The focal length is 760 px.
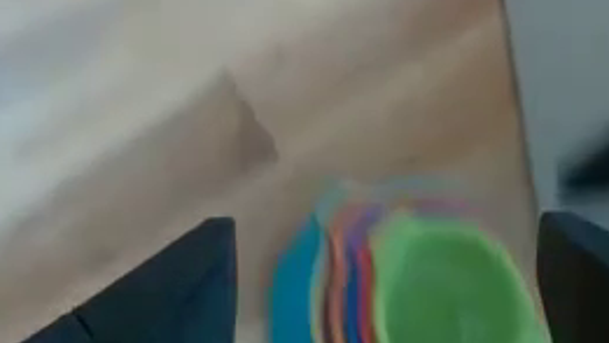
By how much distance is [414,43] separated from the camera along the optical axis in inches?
13.01

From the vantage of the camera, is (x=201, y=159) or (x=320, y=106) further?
(x=320, y=106)

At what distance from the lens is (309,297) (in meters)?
0.241

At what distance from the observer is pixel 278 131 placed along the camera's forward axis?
29.9 cm

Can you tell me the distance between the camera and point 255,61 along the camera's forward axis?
300 mm

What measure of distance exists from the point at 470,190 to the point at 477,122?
0.102 ft

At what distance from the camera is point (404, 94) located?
1.064 ft

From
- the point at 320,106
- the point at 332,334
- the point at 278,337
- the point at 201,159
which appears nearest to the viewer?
the point at 332,334

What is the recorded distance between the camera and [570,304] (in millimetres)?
95

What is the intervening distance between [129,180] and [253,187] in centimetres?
4.7

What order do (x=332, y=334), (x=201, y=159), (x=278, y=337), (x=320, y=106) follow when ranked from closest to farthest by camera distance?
(x=332, y=334)
(x=278, y=337)
(x=201, y=159)
(x=320, y=106)

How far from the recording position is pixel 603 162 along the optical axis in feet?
0.685

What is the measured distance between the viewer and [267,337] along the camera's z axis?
28.3cm

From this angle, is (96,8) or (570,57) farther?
(570,57)

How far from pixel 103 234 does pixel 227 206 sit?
0.046 meters

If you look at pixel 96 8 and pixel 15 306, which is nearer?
pixel 15 306

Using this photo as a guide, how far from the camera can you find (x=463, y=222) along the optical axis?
9.73 inches

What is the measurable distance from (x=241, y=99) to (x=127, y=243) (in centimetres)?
7.0

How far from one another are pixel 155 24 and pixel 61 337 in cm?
23.0

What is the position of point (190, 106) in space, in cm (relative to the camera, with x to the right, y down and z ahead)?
(-4.3, -2.5, 28.7)

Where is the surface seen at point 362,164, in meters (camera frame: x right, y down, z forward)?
(0.024, -0.003, 0.310)

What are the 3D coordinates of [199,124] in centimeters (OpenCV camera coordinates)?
(-4.0, -1.8, 28.7)

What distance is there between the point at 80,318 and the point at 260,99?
8.96 inches
